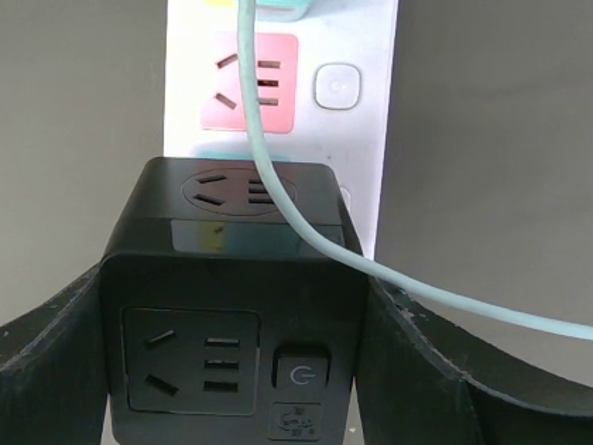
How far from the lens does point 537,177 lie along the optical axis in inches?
9.02

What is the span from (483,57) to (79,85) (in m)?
0.159

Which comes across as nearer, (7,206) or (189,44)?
(189,44)

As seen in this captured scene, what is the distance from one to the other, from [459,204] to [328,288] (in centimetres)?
12.6

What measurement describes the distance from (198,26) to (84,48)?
0.191 feet

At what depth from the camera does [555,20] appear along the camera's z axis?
8.45 inches

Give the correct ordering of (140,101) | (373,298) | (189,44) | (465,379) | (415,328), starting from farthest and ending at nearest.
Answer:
(140,101) > (189,44) > (373,298) > (415,328) > (465,379)

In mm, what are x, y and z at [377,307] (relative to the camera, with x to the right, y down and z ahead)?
(17, 17, 118)

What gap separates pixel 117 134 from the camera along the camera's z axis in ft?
0.712

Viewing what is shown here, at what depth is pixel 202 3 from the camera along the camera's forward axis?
0.584 ft

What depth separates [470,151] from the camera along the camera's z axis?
0.739 ft

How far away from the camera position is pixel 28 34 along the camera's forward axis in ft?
0.676

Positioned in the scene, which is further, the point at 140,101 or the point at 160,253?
the point at 140,101

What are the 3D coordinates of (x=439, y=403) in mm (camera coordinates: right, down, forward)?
(20, 26, 82)

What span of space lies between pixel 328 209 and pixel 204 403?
55 millimetres

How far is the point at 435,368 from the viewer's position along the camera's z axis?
0.276 ft

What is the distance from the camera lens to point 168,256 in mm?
114

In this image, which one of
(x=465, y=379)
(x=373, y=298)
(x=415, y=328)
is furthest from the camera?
(x=373, y=298)

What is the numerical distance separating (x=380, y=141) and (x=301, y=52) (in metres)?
0.041

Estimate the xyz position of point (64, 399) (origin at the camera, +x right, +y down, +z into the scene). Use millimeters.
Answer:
(-41, 31, 95)

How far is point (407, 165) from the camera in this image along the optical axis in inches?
8.88

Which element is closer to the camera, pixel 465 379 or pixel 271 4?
pixel 465 379

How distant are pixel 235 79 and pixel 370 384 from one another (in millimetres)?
110
